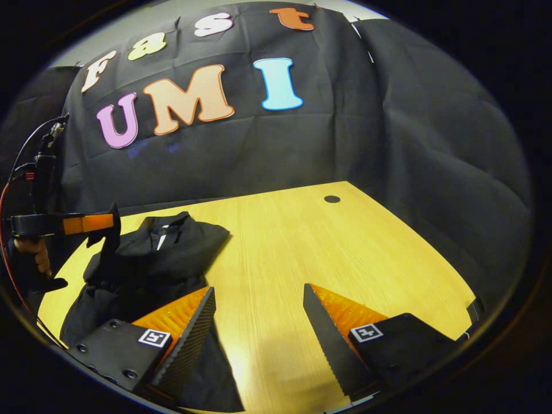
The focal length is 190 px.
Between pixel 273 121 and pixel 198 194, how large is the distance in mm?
486

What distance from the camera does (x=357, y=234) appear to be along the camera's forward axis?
44.0 cm

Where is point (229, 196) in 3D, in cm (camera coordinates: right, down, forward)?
(-20.7, -5.7, 83.0)

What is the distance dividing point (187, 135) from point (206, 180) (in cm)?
24.6

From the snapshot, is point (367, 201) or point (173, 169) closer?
point (367, 201)

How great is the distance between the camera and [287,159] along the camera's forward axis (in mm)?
768

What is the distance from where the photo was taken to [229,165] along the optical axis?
2.521 feet

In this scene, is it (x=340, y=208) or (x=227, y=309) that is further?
(x=340, y=208)

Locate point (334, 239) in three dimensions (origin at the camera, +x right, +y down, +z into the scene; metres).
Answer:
(0.141, 0.084, 0.433)

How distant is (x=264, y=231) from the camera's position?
493 millimetres

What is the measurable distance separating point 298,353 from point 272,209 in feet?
1.548

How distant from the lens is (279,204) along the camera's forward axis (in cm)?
62.8

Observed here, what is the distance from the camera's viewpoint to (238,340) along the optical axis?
214 millimetres

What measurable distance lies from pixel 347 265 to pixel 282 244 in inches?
6.28

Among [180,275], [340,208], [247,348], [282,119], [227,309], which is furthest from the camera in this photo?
[282,119]

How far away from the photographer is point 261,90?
630mm

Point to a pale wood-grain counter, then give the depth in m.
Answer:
(292,246), 0.423 m

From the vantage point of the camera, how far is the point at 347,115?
69.1 centimetres
